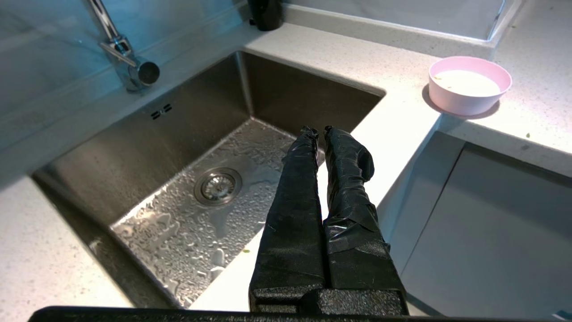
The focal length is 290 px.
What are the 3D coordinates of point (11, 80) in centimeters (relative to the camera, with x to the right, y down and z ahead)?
(-47.5, -14.8, 49.7)

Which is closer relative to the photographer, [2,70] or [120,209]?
[2,70]

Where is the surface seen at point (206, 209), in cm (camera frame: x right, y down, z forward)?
(-18.1, 9.5, 64.9)

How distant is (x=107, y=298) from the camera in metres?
0.31

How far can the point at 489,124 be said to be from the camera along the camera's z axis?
448 mm

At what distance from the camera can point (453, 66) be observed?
0.50 m

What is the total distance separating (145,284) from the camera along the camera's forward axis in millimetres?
501

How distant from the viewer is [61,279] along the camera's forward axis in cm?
33.0

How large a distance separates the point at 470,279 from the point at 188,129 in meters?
0.79

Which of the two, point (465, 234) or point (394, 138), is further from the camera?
point (465, 234)

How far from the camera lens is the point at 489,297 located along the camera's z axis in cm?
72.7

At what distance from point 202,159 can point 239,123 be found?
0.15 metres

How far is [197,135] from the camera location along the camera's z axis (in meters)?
0.72

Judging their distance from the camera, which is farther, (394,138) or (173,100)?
(173,100)

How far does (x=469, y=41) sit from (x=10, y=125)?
2.790 feet

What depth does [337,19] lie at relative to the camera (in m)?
0.68

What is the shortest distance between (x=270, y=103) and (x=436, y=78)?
1.314ft

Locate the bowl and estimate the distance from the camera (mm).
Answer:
[469, 84], 489 mm
